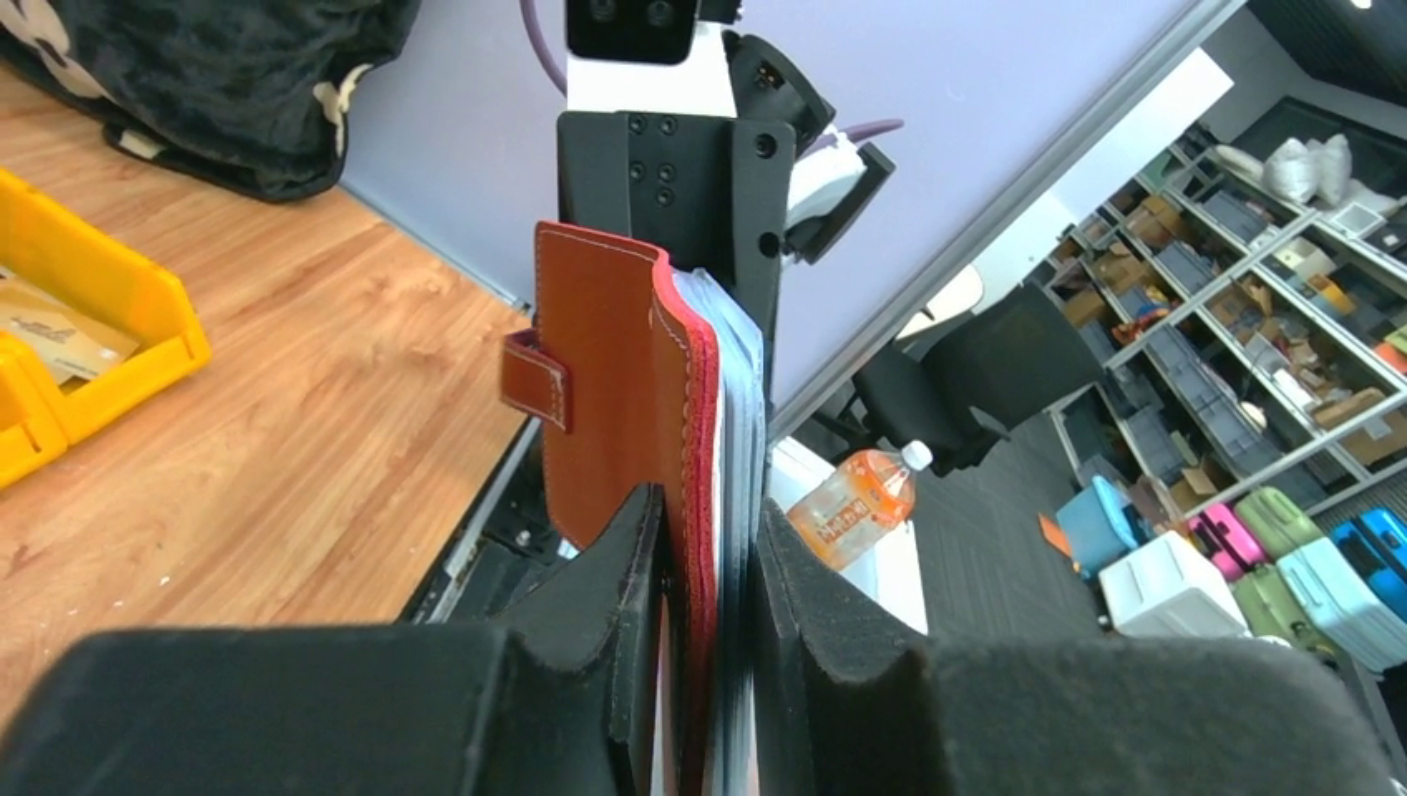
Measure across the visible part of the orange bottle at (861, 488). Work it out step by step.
Physical span ≈ 9.2 cm
Endpoints: (841, 466), (895, 527)
Apparent span = √((895 − 841)² + (527 − 466)²) = 81 px
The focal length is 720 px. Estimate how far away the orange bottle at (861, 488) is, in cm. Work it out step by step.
Distance = focal length × physical span ÷ apparent span = 720 × 9.2 ÷ 81 = 81.8 cm
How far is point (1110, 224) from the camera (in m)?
5.974
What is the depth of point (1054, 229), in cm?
366.0
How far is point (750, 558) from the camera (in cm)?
11.0
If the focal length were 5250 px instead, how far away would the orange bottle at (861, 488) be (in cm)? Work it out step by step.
Distance = focal length × physical span ÷ apparent span = 5250 × 9.2 ÷ 81 = 596.3 cm
